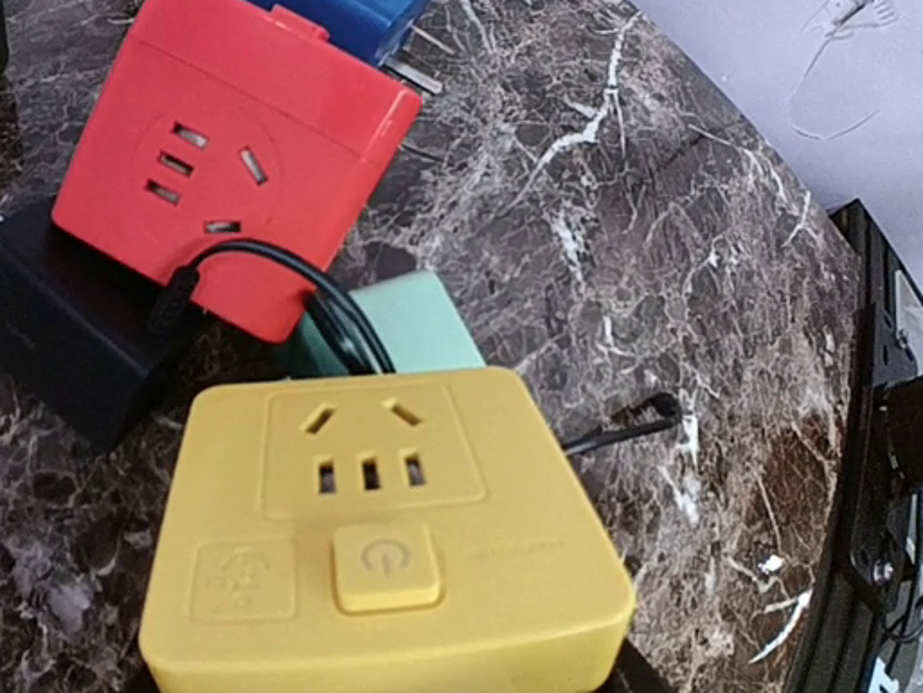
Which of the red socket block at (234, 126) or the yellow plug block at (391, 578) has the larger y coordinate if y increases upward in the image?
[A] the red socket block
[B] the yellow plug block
A

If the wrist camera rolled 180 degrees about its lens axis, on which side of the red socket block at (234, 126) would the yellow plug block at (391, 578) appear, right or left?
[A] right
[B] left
B

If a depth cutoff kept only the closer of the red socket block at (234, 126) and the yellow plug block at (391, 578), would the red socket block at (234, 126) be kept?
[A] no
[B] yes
A

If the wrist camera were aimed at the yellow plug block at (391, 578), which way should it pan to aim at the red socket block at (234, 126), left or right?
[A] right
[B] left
B

